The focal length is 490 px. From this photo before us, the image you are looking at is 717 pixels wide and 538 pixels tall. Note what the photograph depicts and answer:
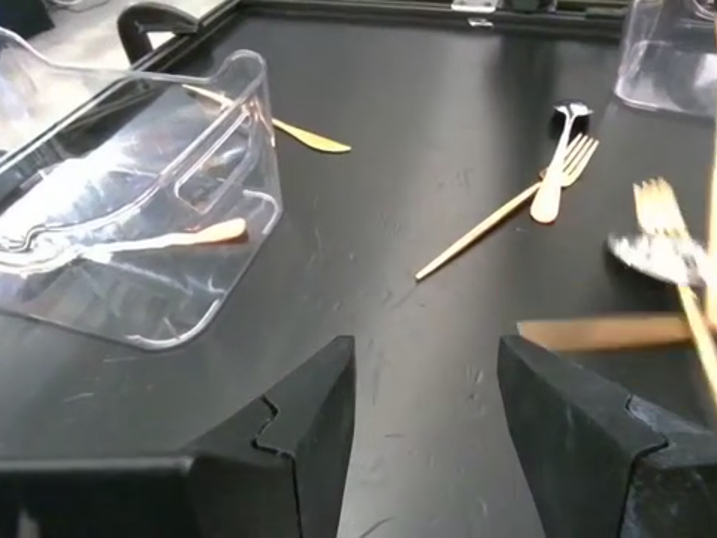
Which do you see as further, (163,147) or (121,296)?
(163,147)

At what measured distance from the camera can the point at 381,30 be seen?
56.0 centimetres

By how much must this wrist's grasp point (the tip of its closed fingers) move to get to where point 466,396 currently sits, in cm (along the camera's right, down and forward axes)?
(3.9, 4.5, 13.4)

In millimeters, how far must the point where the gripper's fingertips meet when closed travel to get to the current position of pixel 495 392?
150

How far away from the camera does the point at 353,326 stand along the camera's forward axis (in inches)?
11.00

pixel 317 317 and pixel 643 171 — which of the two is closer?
pixel 317 317

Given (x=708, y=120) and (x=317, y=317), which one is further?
(x=708, y=120)

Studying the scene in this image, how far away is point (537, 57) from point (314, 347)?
1.295ft

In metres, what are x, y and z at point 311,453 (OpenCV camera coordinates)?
(-0.006, 0.025, 0.065)

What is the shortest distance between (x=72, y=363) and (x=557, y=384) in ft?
0.933

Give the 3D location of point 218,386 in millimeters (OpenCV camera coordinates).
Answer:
(-74, 63, 261)

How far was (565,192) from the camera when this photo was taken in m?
0.343

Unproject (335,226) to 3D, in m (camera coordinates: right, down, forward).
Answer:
(-0.016, -0.030, 0.340)

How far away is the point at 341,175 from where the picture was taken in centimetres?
37.9

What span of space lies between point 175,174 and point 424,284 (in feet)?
0.500

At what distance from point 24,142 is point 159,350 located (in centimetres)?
26.1

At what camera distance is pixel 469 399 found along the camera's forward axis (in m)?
0.241

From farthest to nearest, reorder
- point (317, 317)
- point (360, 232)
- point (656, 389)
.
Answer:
point (360, 232) → point (317, 317) → point (656, 389)

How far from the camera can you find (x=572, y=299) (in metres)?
0.278

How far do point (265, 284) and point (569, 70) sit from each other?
366 mm

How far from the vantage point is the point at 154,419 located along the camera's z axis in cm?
25.1

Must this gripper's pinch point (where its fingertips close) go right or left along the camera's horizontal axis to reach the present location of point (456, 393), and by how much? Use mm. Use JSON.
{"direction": "right", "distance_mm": 34}

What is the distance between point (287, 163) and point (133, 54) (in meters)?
0.322

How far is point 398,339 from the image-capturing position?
270 mm

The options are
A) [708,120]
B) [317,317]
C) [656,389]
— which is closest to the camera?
[656,389]

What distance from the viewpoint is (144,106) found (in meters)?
0.479

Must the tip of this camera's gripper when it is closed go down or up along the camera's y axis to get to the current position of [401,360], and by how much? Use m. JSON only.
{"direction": "down", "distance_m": 0.030}
